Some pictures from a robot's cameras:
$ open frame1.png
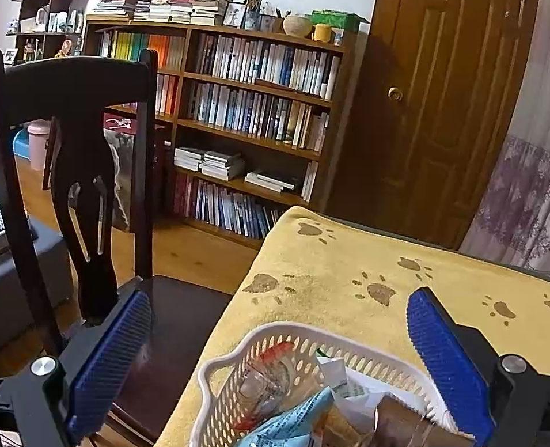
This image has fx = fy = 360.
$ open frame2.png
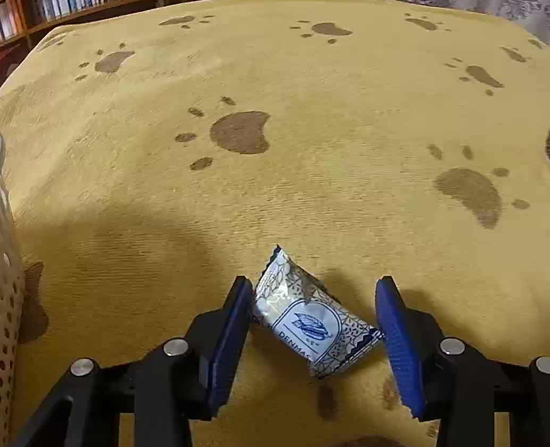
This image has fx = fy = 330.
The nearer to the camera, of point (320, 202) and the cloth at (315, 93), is point (320, 202).
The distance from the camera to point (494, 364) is 0.2 feet.
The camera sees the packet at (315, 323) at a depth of 0.3 feet.
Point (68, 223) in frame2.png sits 0.5 feet from the camera.
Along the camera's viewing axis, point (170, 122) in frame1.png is 6.0 feet out.
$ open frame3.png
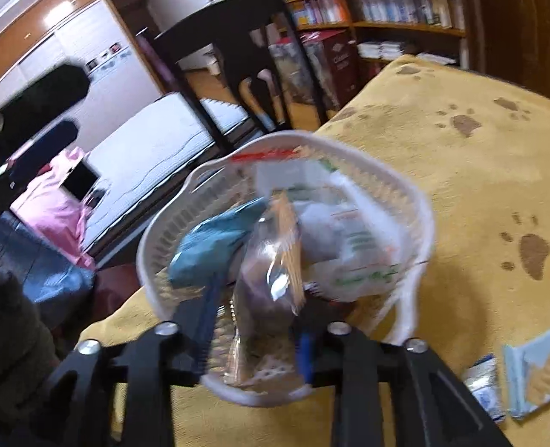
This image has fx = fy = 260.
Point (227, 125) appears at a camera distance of 4.1 feet.
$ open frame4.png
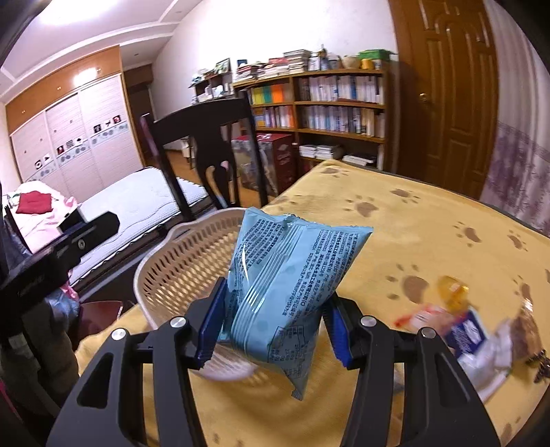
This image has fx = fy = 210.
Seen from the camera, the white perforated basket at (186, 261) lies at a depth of 0.8 feet.
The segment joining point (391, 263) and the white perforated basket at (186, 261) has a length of 0.9 feet.
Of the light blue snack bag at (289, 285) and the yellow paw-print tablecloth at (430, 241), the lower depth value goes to the light blue snack bag.
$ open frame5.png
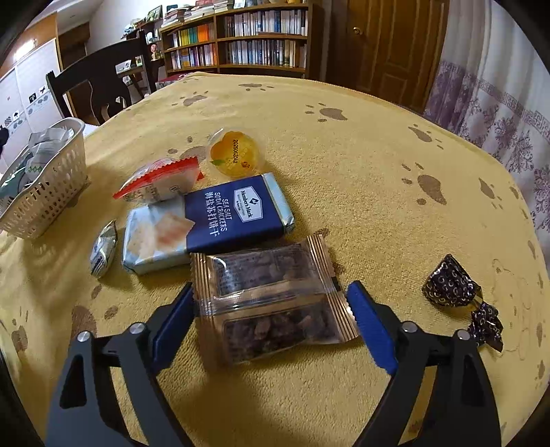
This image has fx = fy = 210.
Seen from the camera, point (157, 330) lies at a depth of 0.2 feet.
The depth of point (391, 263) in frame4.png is 0.8 feet.
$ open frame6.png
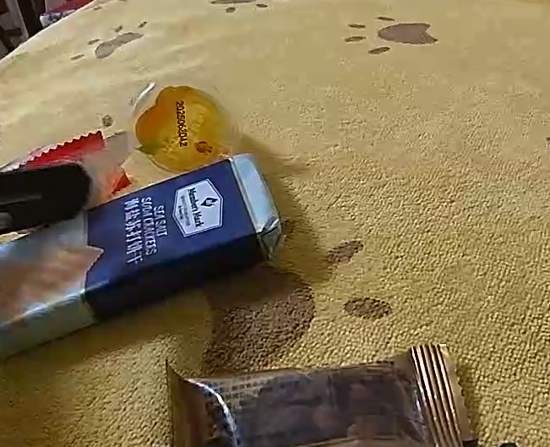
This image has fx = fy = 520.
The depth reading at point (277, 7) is 1.3 feet.
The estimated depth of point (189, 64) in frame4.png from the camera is 8.4 feet.
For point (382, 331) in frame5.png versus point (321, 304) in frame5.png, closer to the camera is point (382, 331) in frame5.png.
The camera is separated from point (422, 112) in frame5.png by 3.5 feet.
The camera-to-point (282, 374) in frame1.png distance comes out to 0.7 feet.
